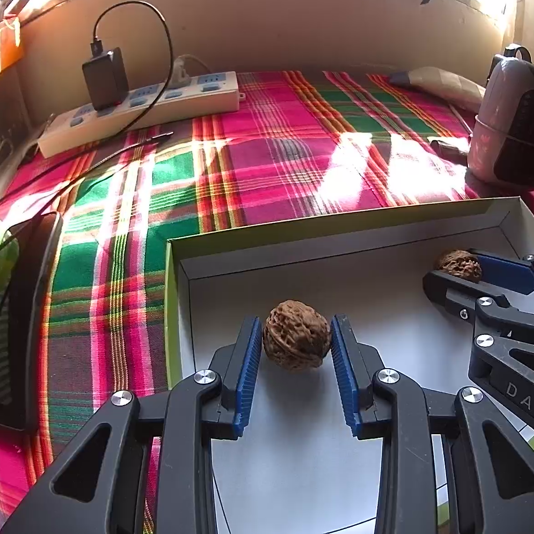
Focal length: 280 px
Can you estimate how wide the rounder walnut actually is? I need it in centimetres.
2.8
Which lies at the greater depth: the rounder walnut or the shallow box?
shallow box
